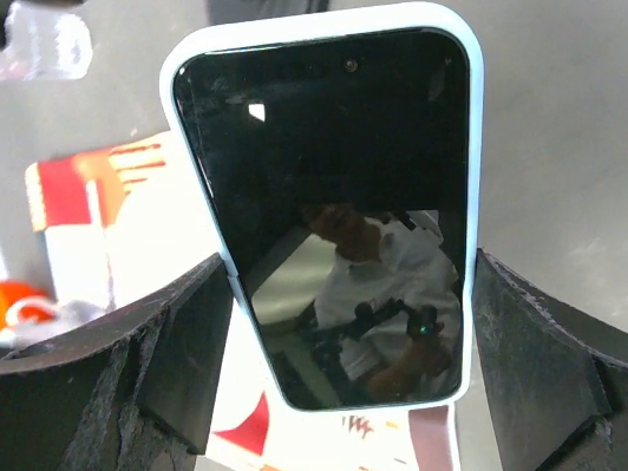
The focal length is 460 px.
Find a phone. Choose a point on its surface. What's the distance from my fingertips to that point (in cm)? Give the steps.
Where the fingertips would meet: pixel (355, 260), depth ~ 14.9 cm
Phone: pixel (328, 128), depth ~ 11.5 cm
Forward = object depth - fingertip depth = 11.5 - 14.9 = -3.4 cm
Right of the fingertips ~ -0.6 cm
Down from the fingertips ~ -3.7 cm
Distance = sqrt(forward**2 + right**2 + down**2) = sqrt((-3.4)**2 + (-0.6)**2 + (-3.7)**2) = 5.1 cm
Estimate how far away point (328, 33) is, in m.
0.103
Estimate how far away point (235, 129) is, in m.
0.114
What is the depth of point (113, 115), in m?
0.481
